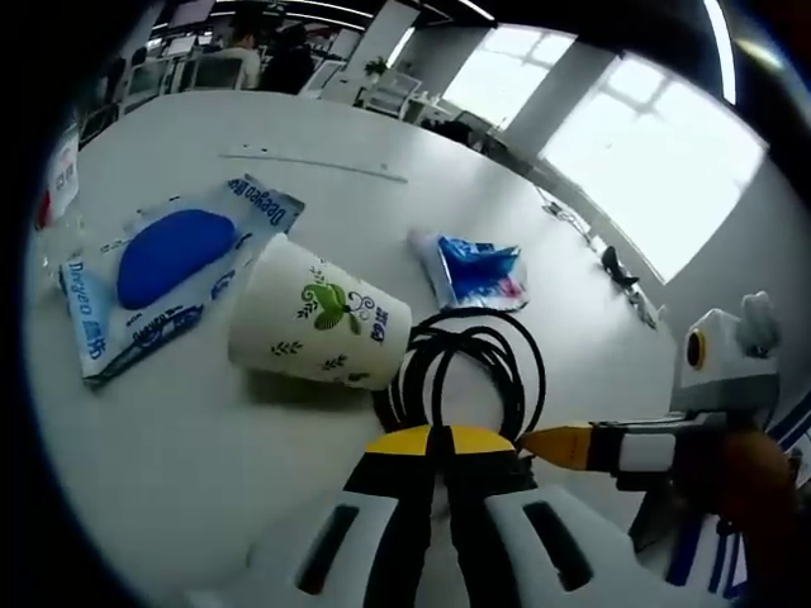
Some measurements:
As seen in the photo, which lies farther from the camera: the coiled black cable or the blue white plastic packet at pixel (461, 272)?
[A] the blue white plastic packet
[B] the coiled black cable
A
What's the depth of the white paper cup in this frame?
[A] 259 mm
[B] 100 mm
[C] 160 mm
B
